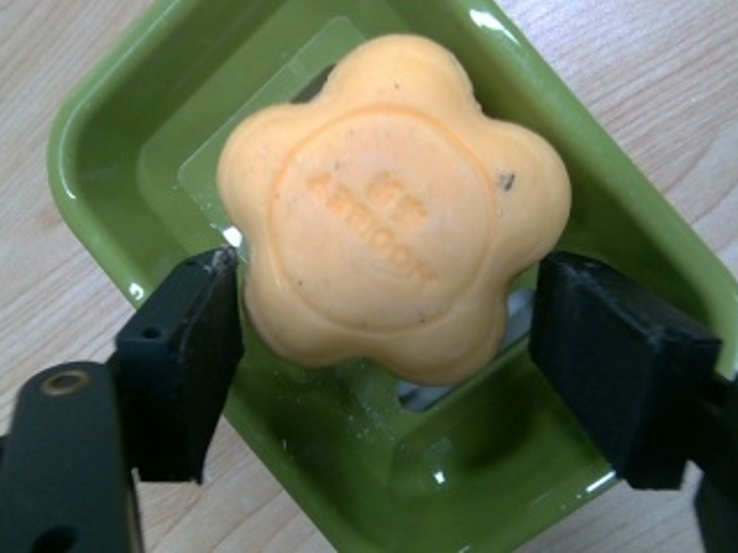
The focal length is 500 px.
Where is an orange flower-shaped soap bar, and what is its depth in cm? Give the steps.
Position in the image: (395, 197)
Opposite edges: (265, 112), (502, 331)
Span in the image = √((502 - 265)² + (331 - 112)²) = 323 px
Actual span ≈ 4.8 cm
Depth = focal length · actual span / span in the image = 500 · 4.8 / 323 = 7.4 cm
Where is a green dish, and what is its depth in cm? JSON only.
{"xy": [457, 478], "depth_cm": 11.7}
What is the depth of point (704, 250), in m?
0.085
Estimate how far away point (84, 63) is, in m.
0.139
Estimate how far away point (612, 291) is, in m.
0.075
